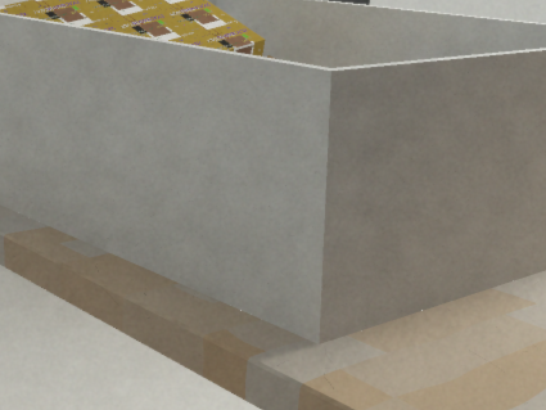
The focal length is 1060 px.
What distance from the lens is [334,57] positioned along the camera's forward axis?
116.1 cm

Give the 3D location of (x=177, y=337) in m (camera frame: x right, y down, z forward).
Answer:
(-0.062, 0.086, 0.692)

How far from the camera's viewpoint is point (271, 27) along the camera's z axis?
4.036 feet

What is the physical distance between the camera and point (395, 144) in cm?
66.8

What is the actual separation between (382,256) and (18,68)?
1.251 feet

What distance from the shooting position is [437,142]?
0.70 m

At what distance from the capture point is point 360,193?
0.66 m

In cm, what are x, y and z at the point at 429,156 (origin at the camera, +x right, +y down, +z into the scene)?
(10.2, -3.2, 69.4)

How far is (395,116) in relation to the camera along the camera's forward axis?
0.66m

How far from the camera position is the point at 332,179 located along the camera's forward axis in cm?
63.7

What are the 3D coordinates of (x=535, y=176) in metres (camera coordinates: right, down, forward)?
(0.192, -0.021, 0.781)

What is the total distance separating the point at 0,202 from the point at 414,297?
1.377ft

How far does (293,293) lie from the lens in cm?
67.1

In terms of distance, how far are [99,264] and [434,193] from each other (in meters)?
0.26

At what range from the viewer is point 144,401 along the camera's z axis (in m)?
2.36
